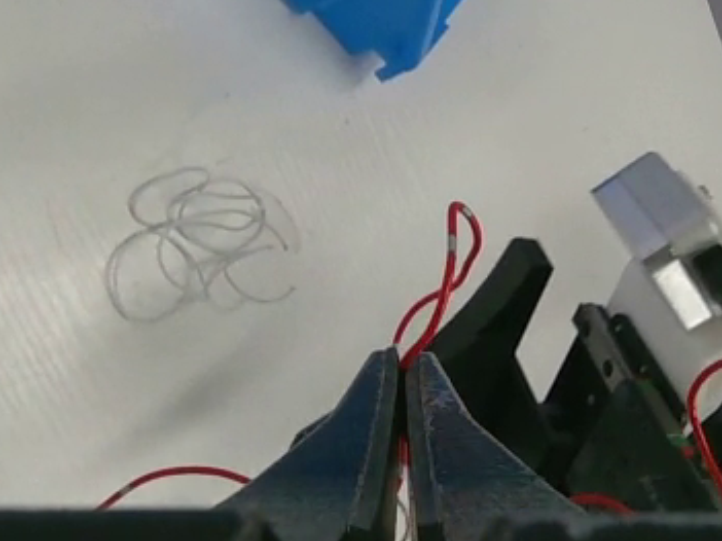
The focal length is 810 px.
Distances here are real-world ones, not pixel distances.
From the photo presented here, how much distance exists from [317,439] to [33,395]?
31.6 cm

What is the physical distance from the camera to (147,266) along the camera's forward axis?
41.3 cm

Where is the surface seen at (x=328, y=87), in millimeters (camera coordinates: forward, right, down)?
(480, -19, -108)

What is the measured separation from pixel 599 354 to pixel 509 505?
20.8cm

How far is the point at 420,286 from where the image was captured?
506mm

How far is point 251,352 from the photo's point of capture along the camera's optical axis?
0.440 meters

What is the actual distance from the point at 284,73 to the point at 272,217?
0.276 ft

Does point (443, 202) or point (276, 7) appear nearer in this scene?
point (276, 7)

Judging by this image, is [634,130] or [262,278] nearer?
[262,278]

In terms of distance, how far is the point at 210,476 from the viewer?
422mm

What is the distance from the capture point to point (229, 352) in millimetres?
433

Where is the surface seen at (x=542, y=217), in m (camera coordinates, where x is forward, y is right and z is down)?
(0.569, 0.129, -0.038)

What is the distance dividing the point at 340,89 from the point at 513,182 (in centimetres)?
14.6

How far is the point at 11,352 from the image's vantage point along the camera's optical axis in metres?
0.375

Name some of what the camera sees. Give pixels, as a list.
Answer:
- red cable [447,280]
- curly white cable [202,241]

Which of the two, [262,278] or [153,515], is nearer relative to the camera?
[153,515]

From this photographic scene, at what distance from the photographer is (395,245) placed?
1.632ft

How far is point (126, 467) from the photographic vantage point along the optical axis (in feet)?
1.308
